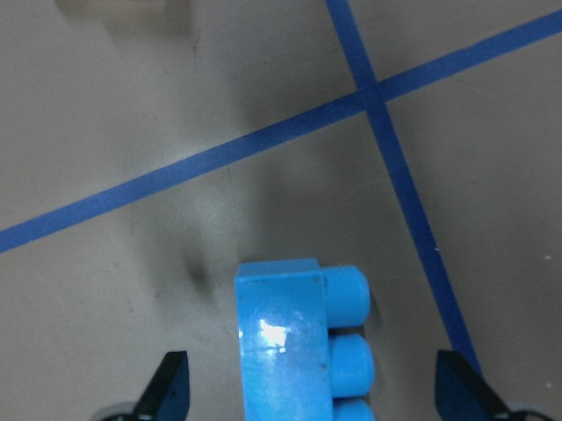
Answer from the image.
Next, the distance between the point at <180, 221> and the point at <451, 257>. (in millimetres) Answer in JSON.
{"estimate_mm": 134}
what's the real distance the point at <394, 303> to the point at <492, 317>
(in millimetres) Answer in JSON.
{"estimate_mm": 50}
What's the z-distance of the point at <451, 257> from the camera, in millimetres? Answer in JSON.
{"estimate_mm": 201}
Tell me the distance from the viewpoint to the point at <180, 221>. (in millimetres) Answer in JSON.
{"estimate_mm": 198}
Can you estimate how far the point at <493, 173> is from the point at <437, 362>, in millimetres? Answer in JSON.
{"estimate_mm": 102}
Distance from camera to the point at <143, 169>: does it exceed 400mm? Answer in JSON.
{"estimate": false}
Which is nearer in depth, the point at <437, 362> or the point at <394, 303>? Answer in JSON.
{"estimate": "point at <437, 362>"}
